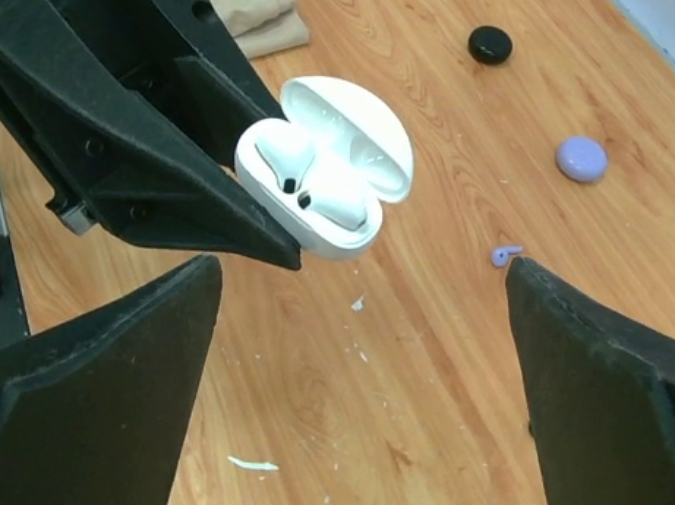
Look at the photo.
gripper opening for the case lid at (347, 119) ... 2 centimetres
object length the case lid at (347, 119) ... 4 centimetres
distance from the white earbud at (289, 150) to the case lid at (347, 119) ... 2 centimetres
